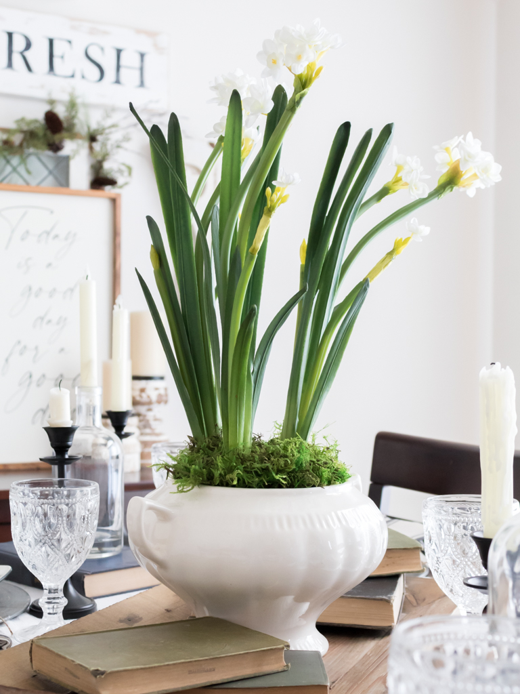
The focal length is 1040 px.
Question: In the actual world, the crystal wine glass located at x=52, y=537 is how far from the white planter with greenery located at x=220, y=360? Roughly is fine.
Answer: 11 inches

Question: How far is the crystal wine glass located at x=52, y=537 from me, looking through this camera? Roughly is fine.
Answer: 44 inches

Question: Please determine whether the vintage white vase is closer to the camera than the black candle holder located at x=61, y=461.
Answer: Yes

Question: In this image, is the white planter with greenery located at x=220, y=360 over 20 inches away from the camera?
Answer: Yes

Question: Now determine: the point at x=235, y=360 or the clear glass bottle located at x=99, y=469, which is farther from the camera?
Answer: The clear glass bottle located at x=99, y=469

